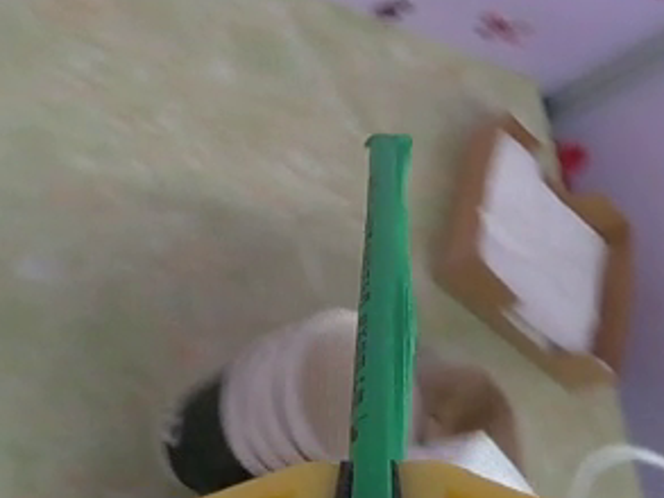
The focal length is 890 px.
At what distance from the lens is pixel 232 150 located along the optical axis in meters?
0.706

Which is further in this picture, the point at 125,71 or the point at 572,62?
the point at 572,62

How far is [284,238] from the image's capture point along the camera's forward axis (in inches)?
27.97

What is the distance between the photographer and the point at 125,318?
23.48 inches

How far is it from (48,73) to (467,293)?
0.407 metres

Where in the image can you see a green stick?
(386,306)

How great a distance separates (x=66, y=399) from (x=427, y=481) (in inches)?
19.72

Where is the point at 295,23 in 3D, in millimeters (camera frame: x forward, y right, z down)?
(810, -34, -208)

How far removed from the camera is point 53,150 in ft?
1.976

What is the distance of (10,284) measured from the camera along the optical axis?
0.552 m

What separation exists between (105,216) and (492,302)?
36.4 centimetres

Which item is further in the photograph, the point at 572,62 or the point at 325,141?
the point at 572,62

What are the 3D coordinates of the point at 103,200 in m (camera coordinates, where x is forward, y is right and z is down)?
(0.615, -0.157, -0.034)

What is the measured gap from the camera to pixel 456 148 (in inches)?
35.66

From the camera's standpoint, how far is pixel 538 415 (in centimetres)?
84.1

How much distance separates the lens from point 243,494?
0.271 ft

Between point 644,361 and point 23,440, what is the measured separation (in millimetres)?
702

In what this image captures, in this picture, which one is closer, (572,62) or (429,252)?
(429,252)
